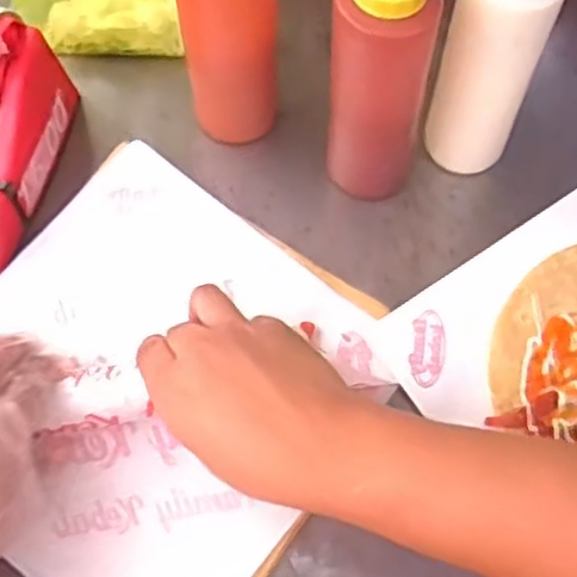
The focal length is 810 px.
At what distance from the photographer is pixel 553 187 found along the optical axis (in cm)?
59.4

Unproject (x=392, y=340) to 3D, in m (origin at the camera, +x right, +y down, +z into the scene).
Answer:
(0.069, 0.034, 0.528)

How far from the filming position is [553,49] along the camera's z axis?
64.2 centimetres

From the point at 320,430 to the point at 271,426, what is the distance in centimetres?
2.5

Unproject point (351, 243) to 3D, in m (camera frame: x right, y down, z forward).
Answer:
(0.045, -0.031, 0.570)

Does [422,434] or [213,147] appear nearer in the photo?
[422,434]

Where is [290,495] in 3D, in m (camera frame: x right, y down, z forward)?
(0.002, 0.101, 0.399)

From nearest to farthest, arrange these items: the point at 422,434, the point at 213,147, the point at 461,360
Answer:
the point at 422,434 → the point at 461,360 → the point at 213,147

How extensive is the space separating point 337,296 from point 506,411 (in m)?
0.135

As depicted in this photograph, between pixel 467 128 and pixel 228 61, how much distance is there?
0.164 m

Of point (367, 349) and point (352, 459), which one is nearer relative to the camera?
point (352, 459)

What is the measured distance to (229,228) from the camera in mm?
567

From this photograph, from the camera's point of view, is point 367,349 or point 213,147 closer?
point 367,349

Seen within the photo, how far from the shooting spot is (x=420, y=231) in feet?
1.891

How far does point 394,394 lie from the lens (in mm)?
513

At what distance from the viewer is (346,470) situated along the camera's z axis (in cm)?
38.9

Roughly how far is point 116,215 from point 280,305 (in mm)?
131

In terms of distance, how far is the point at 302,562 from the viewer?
0.485 metres

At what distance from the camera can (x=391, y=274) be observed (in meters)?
0.555

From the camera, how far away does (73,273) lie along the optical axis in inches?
22.05

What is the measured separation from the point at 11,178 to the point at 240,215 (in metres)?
0.149

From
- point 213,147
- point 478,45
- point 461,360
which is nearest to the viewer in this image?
point 478,45

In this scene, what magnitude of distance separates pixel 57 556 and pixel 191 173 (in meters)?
0.270
